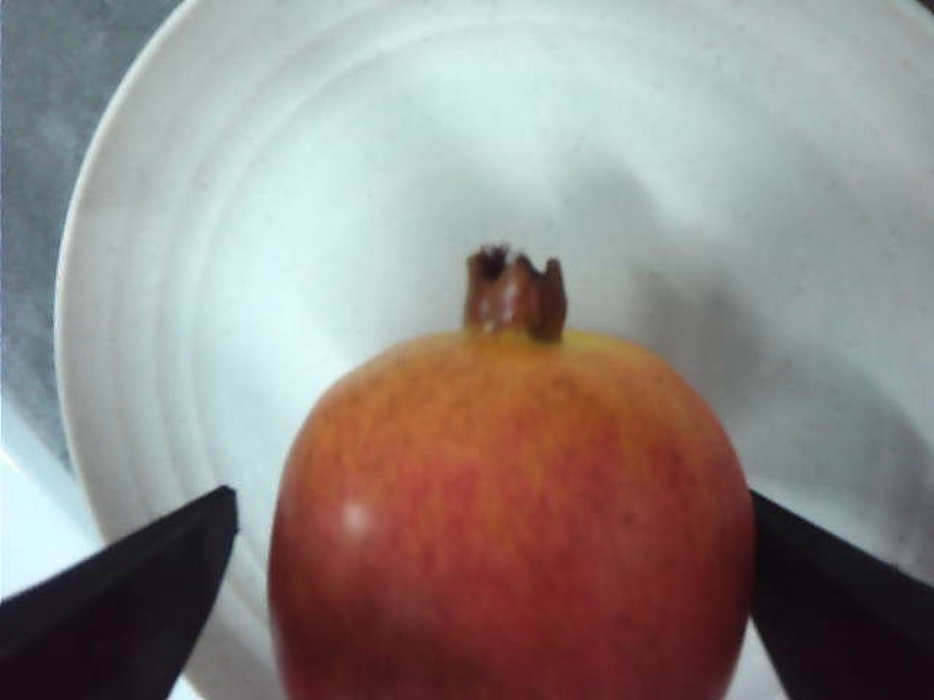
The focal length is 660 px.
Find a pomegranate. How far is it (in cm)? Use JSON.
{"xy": [511, 509], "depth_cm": 7.6}
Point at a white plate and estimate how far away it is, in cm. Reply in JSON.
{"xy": [292, 219], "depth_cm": 14.7}
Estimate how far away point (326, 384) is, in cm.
15.8
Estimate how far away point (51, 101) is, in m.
0.169
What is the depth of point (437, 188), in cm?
13.9
